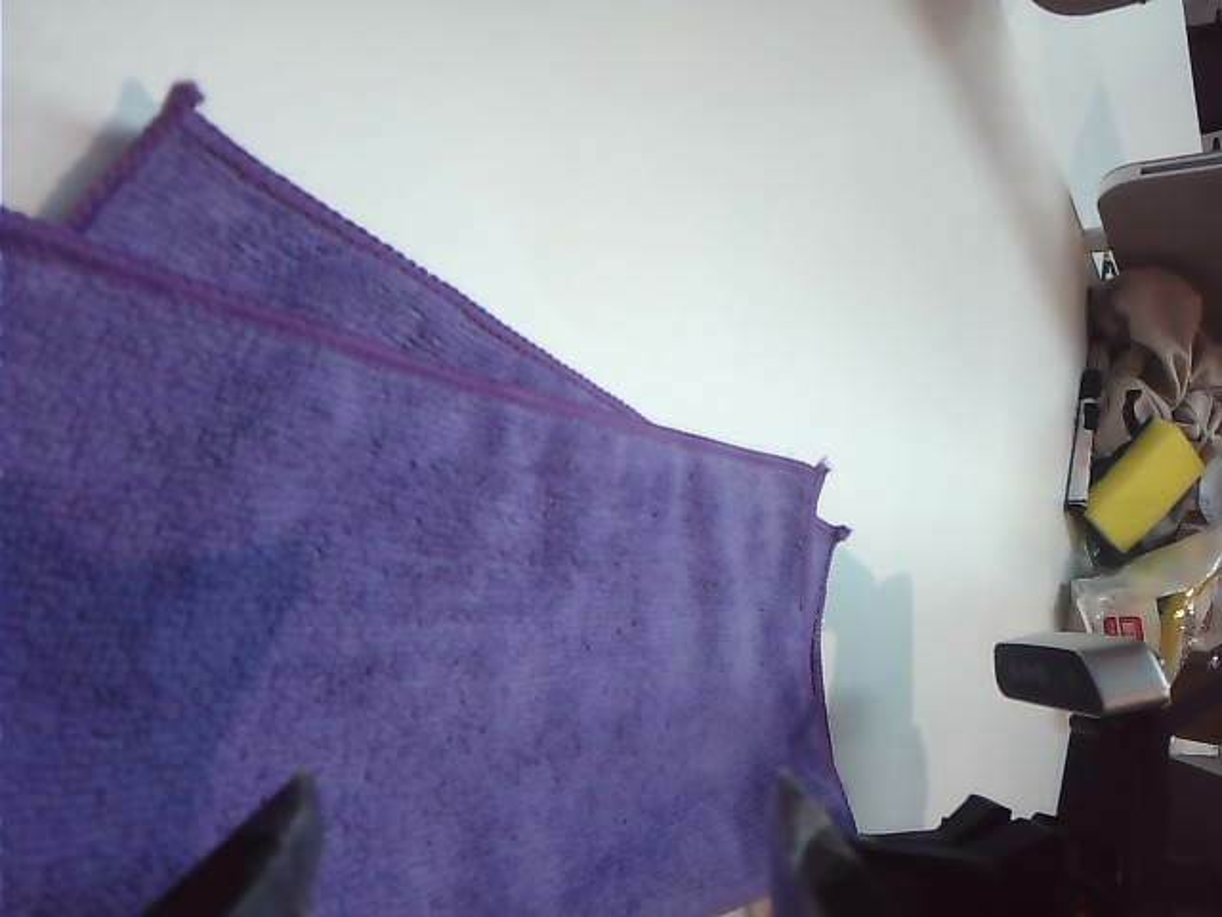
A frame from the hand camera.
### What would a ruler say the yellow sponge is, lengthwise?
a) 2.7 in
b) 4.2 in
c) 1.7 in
b

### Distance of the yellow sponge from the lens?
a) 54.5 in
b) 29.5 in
b

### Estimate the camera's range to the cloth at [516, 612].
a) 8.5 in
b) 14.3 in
a

